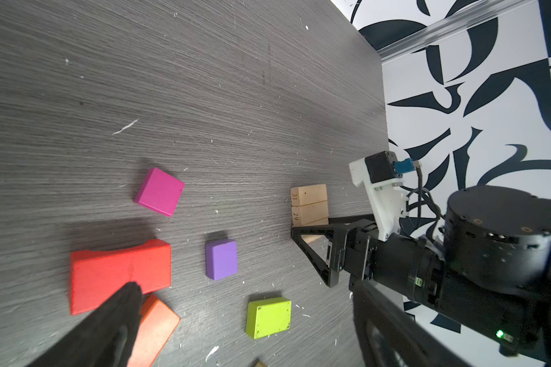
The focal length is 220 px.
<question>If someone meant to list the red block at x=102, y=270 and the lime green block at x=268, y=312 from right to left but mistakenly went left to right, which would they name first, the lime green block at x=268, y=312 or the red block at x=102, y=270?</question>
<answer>the red block</answer>
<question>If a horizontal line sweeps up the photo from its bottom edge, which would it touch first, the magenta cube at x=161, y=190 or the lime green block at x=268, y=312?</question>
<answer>the lime green block</answer>
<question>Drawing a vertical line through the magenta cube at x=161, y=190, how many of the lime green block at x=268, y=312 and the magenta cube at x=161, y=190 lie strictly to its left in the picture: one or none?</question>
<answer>none</answer>
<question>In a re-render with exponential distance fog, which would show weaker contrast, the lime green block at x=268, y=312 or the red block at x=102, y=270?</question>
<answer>the lime green block</answer>
